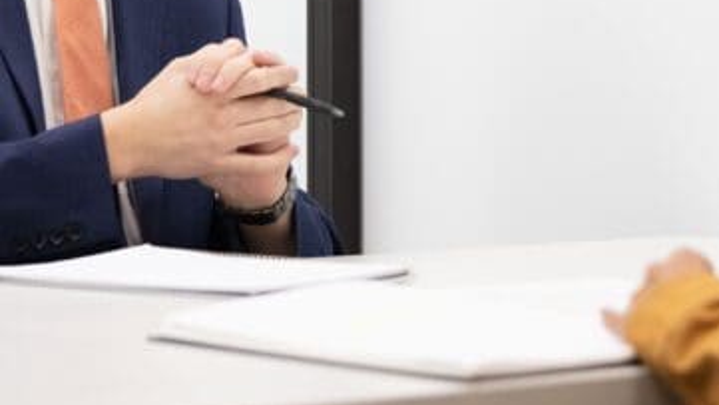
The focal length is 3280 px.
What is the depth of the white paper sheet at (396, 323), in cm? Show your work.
Endpoints: (156, 335), (623, 344)
Real span ≈ 27.1 cm
Span in pixels = √((623 - 156)² + (344 - 335)²) = 467 px
Depth = focal length × real span / span in pixels = 3280 × 27.1 / 467 = 190.3 cm
